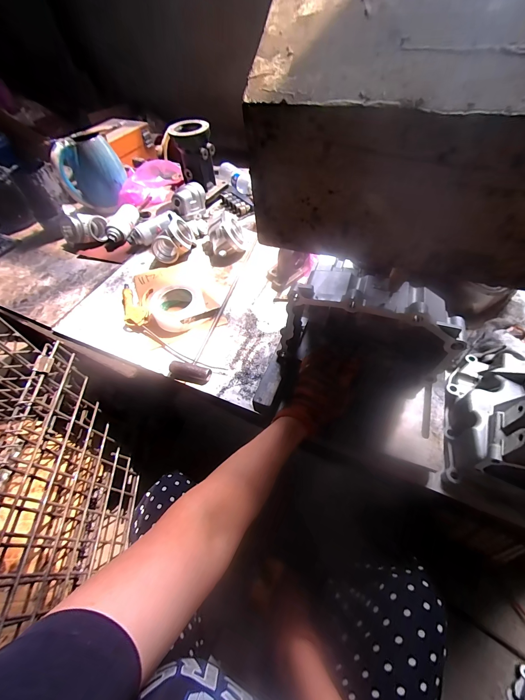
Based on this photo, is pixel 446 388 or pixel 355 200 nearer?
pixel 355 200

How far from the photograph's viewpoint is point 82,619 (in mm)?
179

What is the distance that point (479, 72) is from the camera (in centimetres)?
15.0

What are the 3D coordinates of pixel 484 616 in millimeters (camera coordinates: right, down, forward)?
(565, 678, 726)

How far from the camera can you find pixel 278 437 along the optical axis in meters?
0.398

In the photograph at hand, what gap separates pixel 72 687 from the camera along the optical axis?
6.07 inches

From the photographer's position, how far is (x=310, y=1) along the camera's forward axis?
18.1 centimetres

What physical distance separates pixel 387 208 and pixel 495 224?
0.225ft

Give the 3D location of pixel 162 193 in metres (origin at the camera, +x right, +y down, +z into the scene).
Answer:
(-0.367, -0.577, 1.049)

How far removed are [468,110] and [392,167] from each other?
0.138 feet

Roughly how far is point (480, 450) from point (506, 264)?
299 mm

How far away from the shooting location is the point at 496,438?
1.247ft

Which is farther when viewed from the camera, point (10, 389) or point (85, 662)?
point (10, 389)

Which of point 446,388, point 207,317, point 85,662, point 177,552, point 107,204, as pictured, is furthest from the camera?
point 107,204

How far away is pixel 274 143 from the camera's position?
19.2 cm

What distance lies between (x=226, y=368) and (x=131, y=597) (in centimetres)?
41.3

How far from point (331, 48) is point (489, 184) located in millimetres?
125

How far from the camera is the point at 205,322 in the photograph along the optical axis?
66.5 cm

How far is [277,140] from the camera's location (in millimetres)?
190

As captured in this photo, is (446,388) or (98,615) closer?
(98,615)

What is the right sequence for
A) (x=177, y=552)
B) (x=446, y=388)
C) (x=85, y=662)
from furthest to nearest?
(x=446, y=388)
(x=177, y=552)
(x=85, y=662)

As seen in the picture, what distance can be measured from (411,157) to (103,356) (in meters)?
0.660

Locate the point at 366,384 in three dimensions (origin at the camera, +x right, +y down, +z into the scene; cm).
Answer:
(18.0, 6.0, 49.2)
